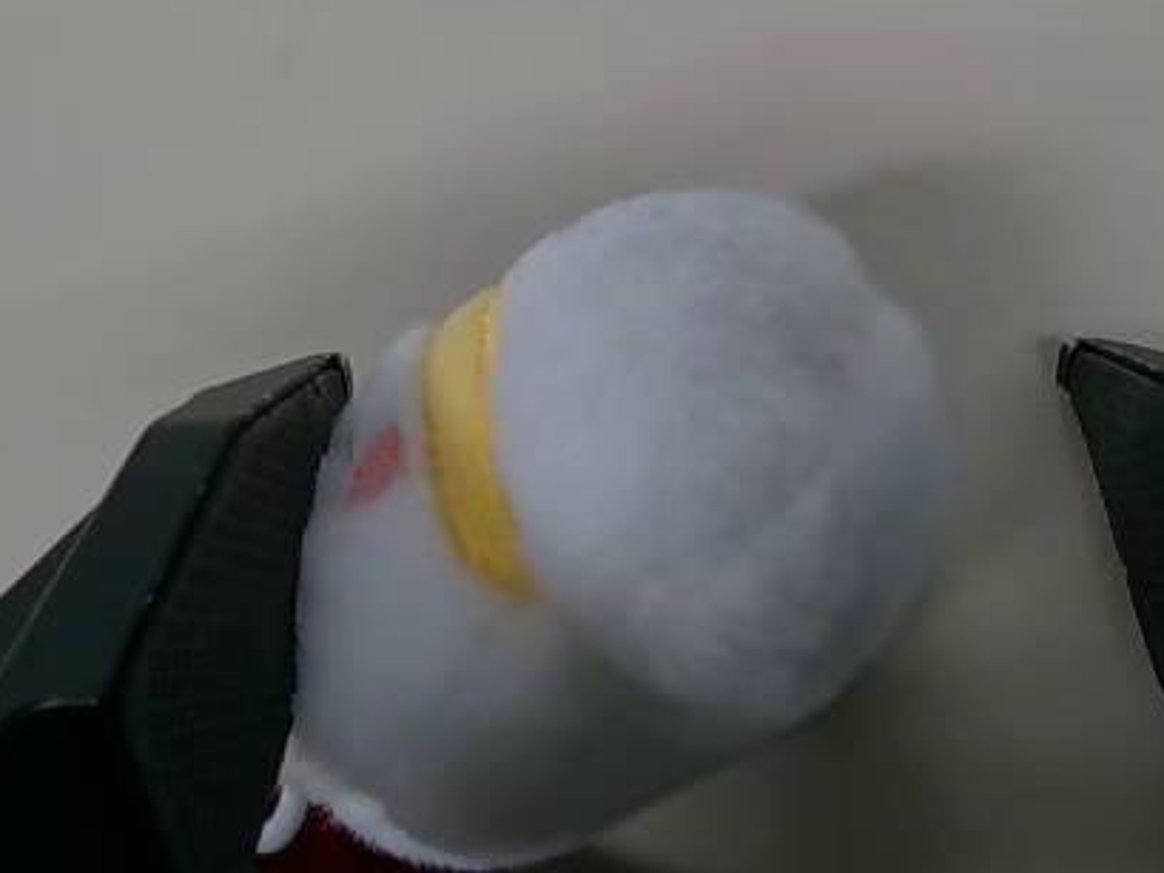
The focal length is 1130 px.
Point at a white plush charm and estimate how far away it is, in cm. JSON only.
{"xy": [633, 513], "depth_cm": 7.3}
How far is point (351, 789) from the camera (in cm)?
8.2
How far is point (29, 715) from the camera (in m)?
0.058
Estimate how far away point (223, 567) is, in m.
0.071
